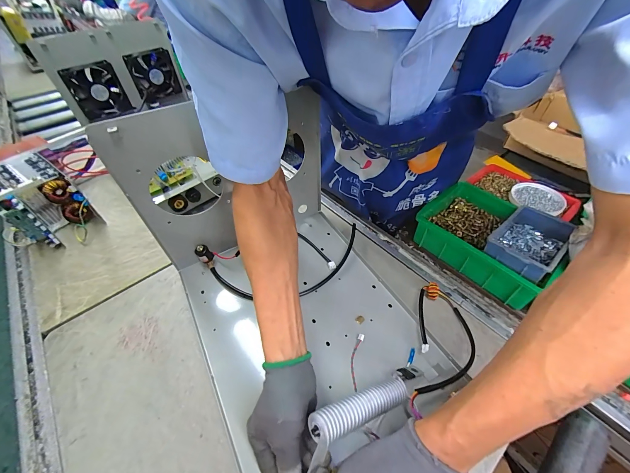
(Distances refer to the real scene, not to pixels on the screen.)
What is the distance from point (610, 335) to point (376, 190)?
40.9 centimetres

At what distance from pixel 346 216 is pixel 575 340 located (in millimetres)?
500

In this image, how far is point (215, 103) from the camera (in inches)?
11.11

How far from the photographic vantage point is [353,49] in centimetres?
22.5

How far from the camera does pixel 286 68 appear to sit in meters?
0.26

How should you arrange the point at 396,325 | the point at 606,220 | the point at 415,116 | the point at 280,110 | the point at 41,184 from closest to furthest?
the point at 606,220
the point at 415,116
the point at 280,110
the point at 396,325
the point at 41,184

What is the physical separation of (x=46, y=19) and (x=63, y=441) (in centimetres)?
188.8

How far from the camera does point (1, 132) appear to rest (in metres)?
1.02

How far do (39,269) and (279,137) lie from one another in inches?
25.05

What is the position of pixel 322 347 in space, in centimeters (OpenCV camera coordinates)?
(1.2, 17.9, 44.4)

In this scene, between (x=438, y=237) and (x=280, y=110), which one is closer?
(x=280, y=110)

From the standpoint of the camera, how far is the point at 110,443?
0.38m

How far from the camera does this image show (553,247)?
1.638 feet

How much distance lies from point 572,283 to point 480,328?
0.956 ft

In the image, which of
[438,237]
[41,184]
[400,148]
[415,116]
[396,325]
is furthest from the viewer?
[41,184]

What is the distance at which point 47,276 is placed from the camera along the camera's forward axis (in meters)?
0.57

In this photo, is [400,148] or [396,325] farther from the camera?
[396,325]

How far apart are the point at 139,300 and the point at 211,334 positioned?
7.04 inches

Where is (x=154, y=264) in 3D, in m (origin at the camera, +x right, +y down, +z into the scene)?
(-0.344, 0.061, 0.588)

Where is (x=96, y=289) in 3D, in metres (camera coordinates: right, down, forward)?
(-0.435, 0.106, 0.546)

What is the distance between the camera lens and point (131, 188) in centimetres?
39.4

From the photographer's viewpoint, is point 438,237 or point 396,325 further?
point 438,237

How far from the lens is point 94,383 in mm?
428
